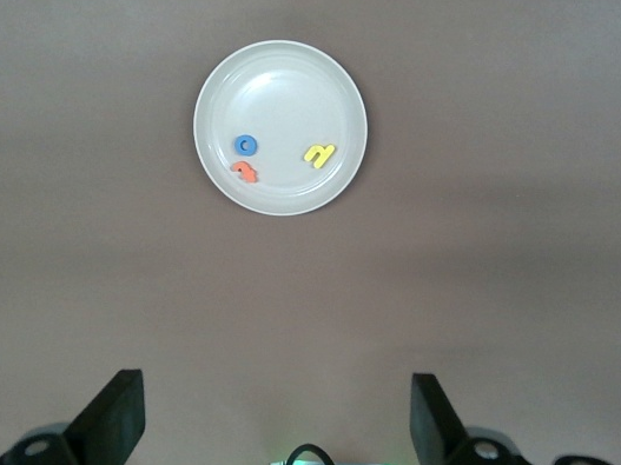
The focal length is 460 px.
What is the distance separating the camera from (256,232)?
580mm

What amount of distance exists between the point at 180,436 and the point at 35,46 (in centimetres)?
56.1

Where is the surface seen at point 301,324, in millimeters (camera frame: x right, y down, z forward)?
(-13, 123, 617)

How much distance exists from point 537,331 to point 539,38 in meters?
0.366

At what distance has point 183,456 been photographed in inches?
27.53

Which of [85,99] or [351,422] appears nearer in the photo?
[85,99]

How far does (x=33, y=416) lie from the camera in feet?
2.258

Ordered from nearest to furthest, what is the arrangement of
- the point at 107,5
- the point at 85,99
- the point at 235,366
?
the point at 107,5
the point at 85,99
the point at 235,366

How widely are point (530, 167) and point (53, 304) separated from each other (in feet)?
2.121

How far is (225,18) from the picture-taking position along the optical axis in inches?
19.69

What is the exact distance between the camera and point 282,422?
0.668 m

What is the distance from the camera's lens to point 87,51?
0.518 metres

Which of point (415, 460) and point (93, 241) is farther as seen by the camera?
point (415, 460)

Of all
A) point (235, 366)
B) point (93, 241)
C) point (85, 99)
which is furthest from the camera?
point (235, 366)

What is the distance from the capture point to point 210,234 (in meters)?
0.584

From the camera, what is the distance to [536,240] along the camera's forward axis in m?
0.565

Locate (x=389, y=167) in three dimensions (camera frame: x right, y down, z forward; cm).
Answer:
(9.5, -7.8, 54.5)

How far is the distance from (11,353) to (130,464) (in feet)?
0.800

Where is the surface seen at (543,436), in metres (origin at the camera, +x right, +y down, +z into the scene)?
(0.333, 0.291, 0.654)

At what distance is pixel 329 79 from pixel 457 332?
0.366 meters

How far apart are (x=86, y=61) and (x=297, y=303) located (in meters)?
0.390

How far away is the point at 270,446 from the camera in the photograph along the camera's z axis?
684 mm

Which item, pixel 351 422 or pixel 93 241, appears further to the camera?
pixel 351 422
